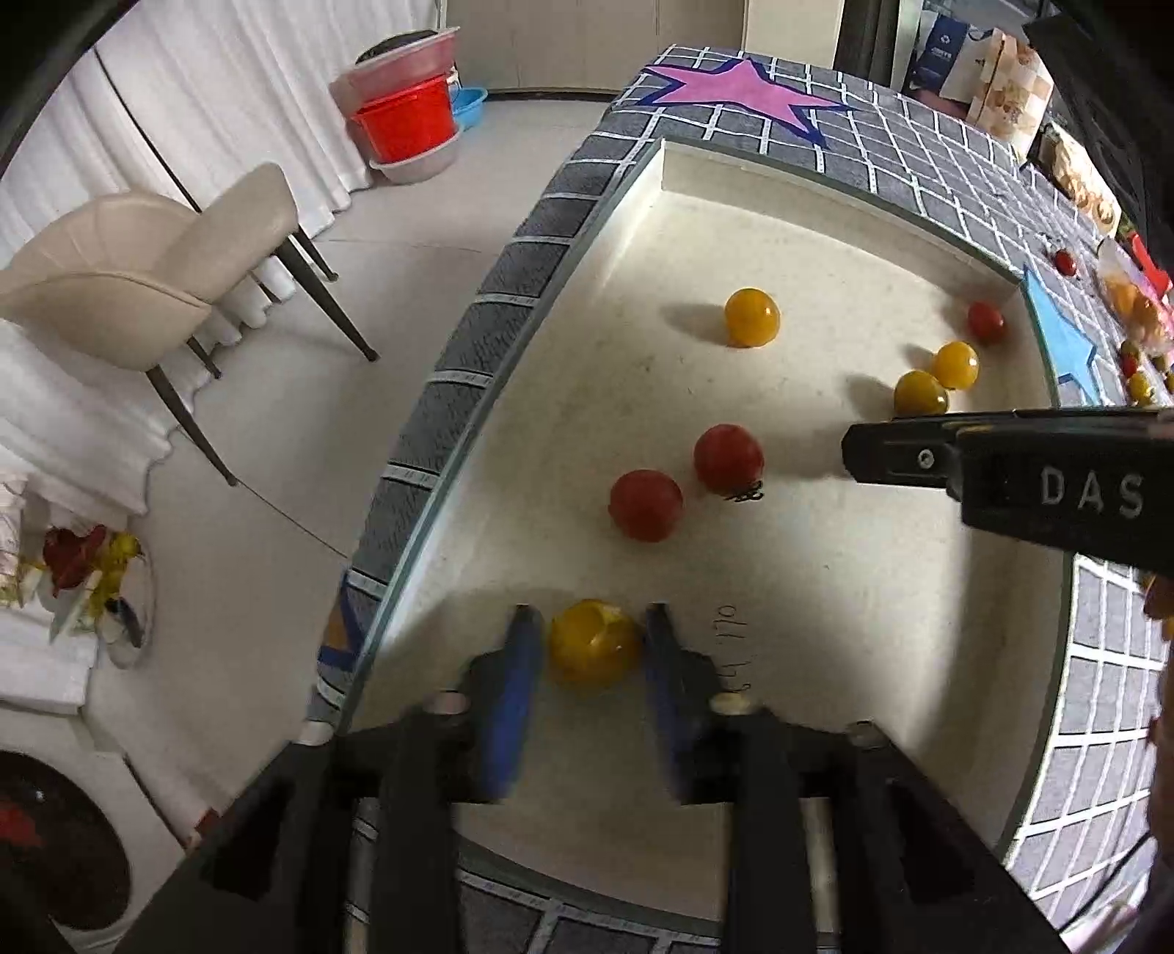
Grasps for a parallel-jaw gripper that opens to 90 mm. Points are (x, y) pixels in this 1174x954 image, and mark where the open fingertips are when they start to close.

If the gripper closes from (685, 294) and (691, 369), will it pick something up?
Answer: No

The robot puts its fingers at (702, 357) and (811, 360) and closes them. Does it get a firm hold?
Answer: No

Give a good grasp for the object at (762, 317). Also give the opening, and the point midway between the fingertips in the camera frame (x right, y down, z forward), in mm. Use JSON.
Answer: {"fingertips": [[733, 278], [768, 394]], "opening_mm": 60, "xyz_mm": [61, -65, 157]}

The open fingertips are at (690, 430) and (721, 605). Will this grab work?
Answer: No

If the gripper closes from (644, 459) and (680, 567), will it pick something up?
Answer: Yes

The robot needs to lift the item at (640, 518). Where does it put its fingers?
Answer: [[640, 467], [643, 569]]

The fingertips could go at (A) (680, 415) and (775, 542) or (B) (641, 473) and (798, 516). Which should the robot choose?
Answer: A

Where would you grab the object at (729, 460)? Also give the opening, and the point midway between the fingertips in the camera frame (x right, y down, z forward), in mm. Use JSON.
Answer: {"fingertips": [[677, 436], [778, 517]], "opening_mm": 42, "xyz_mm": [43, -8, 138]}

